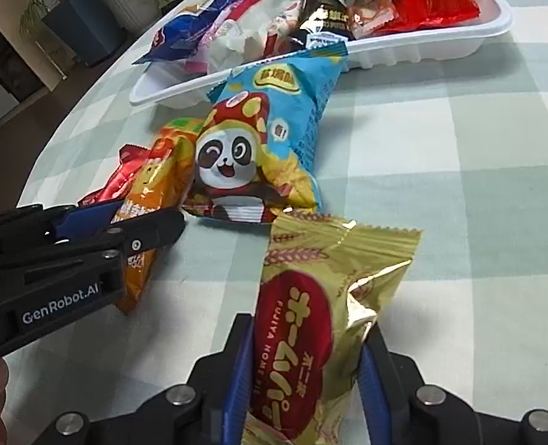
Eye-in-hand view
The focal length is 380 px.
Tell me the distance between the camera and the surface at (257, 113). [inches] A rough figure will do. 6
Tell me the distance between the camera and the surface at (139, 194). [inches] A rough figure will do. 7
Tell me the distance between the camera and the surface at (408, 307). [inches] A rough figure will do. 5
Tell me the distance between the camera and the surface at (541, 13). [inches] A rough figure will do. 7
Tell me the distance between the camera and the surface at (66, 135). [inches] A rough figure will do. 15
Tell me the distance between the camera and the surface at (307, 32). [inches] A rough figure will do. 9
